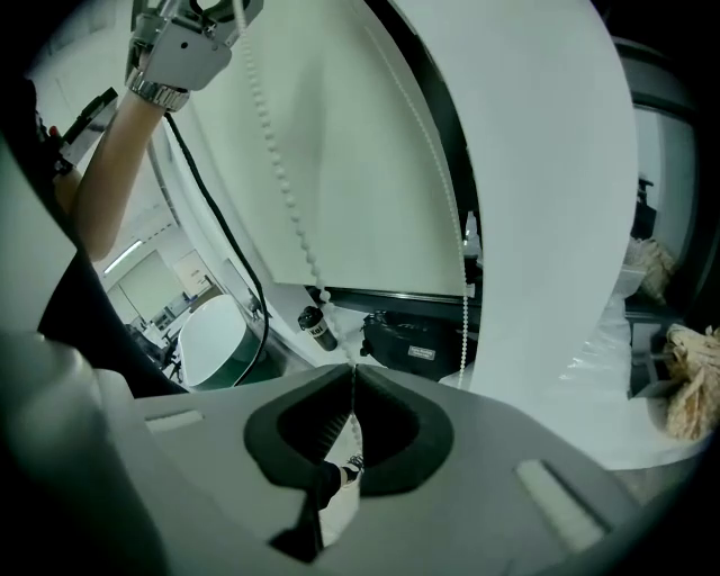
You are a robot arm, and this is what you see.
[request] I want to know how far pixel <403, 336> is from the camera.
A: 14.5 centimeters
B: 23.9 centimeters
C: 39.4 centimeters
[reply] C
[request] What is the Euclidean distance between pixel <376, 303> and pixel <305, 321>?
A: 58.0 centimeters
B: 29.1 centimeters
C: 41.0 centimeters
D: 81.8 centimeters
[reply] B
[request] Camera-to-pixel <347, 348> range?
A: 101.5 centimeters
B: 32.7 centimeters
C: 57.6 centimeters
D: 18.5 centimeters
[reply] C
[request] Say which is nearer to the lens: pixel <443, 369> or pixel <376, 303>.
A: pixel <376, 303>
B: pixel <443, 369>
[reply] B
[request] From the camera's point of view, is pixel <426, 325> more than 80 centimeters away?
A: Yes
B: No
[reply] B
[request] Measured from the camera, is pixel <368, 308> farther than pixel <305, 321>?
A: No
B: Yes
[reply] B
